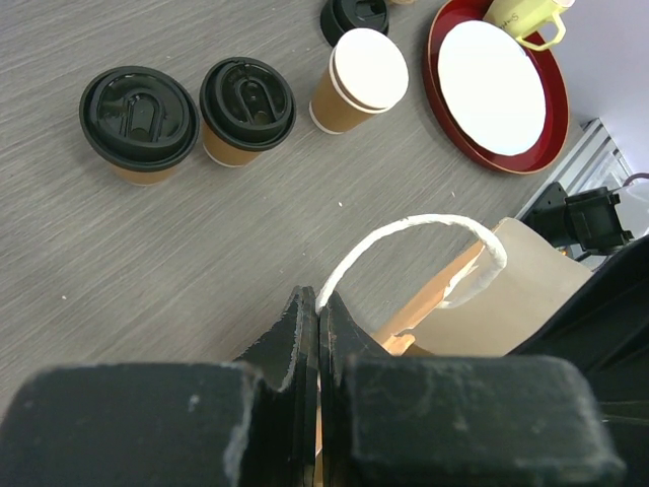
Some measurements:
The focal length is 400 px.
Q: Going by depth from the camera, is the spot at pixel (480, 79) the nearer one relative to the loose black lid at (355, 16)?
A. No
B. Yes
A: A
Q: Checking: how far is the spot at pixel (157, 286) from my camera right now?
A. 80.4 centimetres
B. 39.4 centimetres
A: B
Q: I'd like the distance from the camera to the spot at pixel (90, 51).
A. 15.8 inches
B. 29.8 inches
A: A
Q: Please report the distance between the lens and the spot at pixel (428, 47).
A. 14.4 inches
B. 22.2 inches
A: B
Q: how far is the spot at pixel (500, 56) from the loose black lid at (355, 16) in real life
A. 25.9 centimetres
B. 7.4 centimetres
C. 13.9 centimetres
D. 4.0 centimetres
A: A
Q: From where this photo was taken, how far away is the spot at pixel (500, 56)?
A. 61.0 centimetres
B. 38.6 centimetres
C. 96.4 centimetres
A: A
